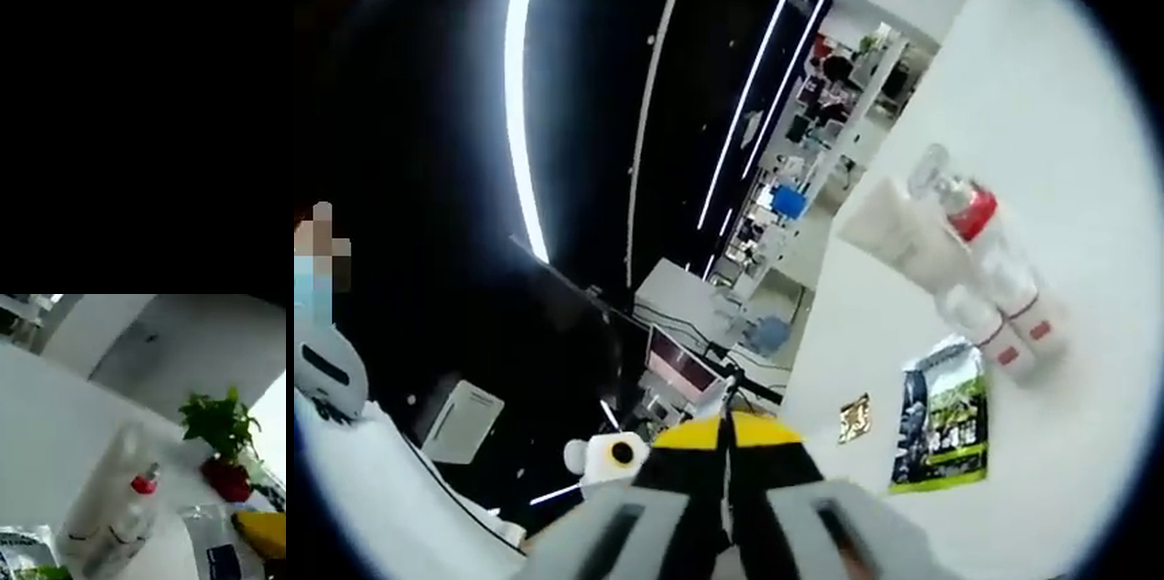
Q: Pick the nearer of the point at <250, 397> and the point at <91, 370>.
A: point at <250, 397>
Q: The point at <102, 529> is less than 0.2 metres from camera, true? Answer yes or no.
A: no
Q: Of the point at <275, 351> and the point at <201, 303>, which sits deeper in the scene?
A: point at <201, 303>
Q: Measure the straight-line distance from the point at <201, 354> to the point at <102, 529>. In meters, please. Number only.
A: 2.85
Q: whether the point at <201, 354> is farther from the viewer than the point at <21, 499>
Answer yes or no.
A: yes
